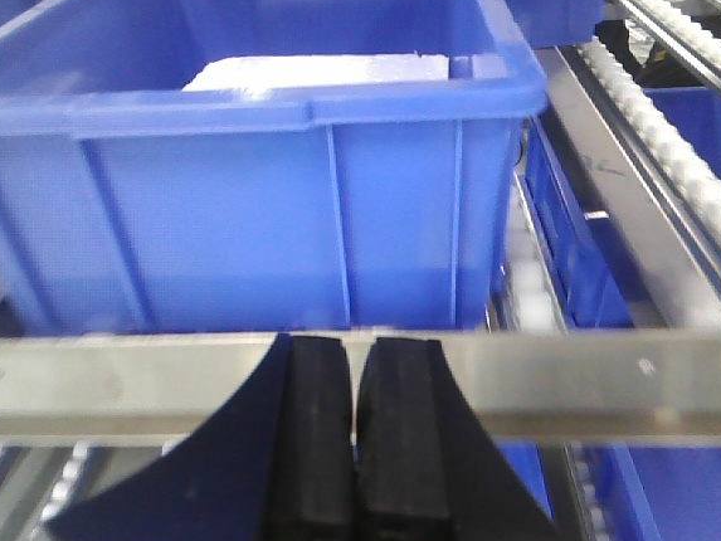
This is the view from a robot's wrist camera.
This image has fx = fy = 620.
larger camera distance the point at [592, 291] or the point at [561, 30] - the point at [592, 291]
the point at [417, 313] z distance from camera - 16 inches
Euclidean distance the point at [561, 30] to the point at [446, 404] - 30 inches
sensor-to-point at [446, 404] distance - 4 inches
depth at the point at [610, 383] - 15 inches
